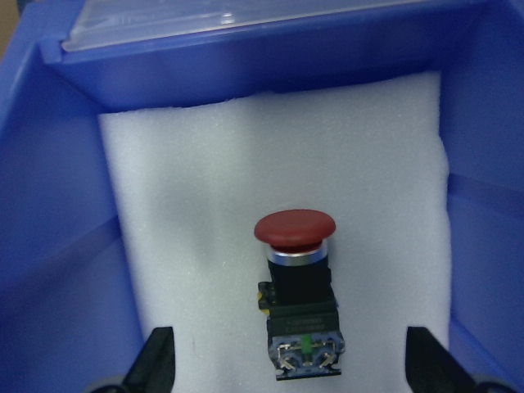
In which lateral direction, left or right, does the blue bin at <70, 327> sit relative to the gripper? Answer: The blue bin at <70, 327> lies to the gripper's left.
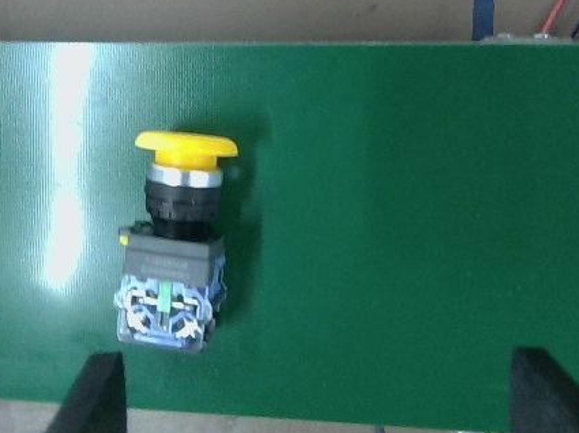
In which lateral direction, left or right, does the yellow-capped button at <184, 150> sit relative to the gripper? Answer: The yellow-capped button at <184, 150> lies to the gripper's left.
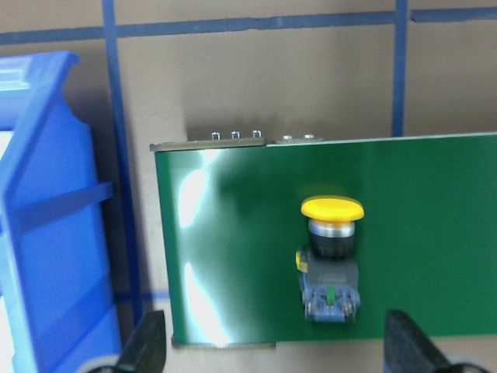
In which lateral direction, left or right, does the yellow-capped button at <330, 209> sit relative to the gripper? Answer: The yellow-capped button at <330, 209> lies to the gripper's right.
